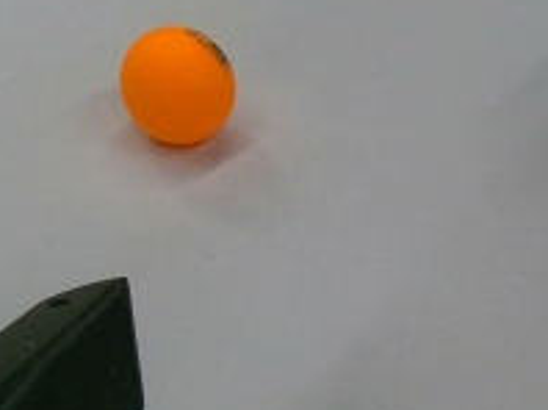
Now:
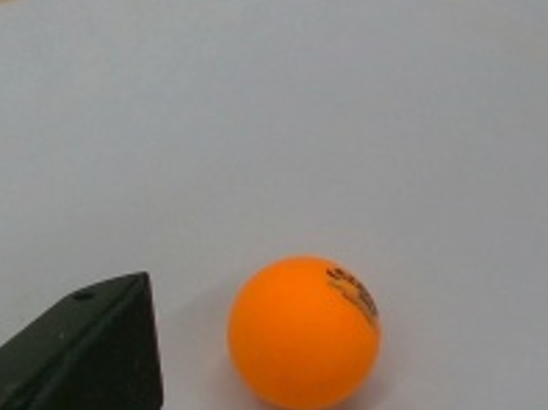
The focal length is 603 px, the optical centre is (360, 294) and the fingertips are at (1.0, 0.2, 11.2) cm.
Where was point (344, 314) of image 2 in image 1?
[205, 65]
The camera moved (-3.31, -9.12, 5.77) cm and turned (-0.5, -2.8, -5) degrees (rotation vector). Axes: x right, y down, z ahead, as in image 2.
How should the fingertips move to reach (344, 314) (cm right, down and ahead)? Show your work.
In image 1: (205, 65)
Lens distortion: small
Corrected for the turn = (205, 65) rotated by (0.5, 2.8, 5) degrees = (256, 50)
Disparity in y = 50 - 314 = -264 px
Pixels from centre = 50 - 294 = -244 px
Depth = (focal length × move down - pixels from centre × move ahead) / disparity = (603 × (-9.12) - (-244) × 5.77) / (-264) = (-5499.36 - (-1407.88)) / (-264) = -4091.48 / (-264) = 15.5 cm
Right of the camera = (x - centre x) × depth / focal length = (344 - 360) × 15.5 / 603 = -0.4 cm
Down from the camera = (y - centre y) × depth / focal length = (314 - 294) × 15.5 / 603 = 0.5 cm
Offset = (right, down, depth) - fingertips = (-0.4, 0.5, 15.5) - (1.0, 0.2, 11.2) = (-1.4, 0.3, 4.3) cm
Would closing now pinch that exact spot? no
